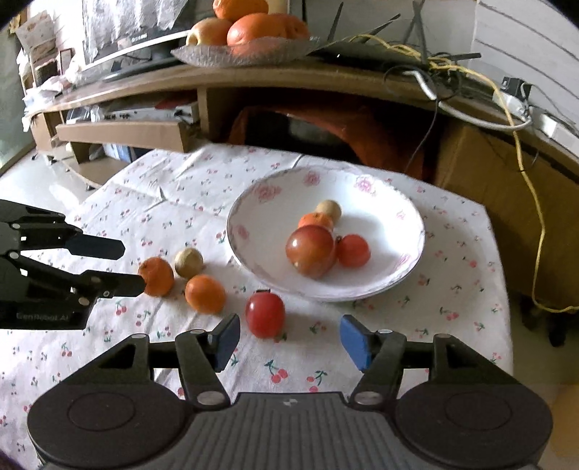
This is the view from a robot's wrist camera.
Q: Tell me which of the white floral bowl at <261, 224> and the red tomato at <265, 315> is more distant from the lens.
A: The white floral bowl sits farther back.
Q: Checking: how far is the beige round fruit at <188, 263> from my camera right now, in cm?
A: The camera is 22.7 centimeters from the beige round fruit at <188, 263>.
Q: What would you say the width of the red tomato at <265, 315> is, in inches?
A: I'd say 1.2 inches.
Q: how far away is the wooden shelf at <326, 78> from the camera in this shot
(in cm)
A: It's roughly 28.8 centimeters from the lens.
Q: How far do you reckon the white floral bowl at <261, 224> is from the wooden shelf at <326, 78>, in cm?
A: Looks like 21.0 centimeters.
